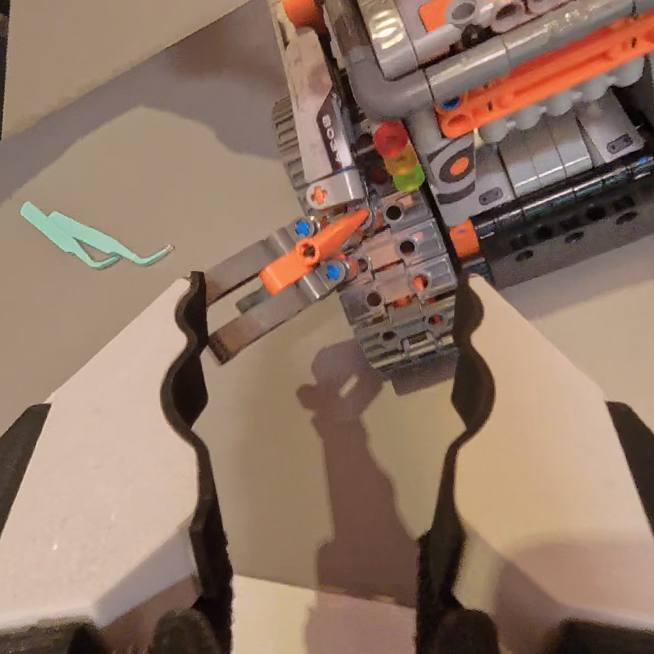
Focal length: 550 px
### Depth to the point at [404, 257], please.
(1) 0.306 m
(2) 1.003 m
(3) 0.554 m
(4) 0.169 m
(4)

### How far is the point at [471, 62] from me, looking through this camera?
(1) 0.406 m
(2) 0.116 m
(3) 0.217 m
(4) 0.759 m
(2)

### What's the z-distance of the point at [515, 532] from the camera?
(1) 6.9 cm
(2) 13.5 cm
(1)

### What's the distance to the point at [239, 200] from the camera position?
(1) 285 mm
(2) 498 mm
(1)

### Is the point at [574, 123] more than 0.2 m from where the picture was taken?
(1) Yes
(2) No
(2)

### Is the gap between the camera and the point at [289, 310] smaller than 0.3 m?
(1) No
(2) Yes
(2)

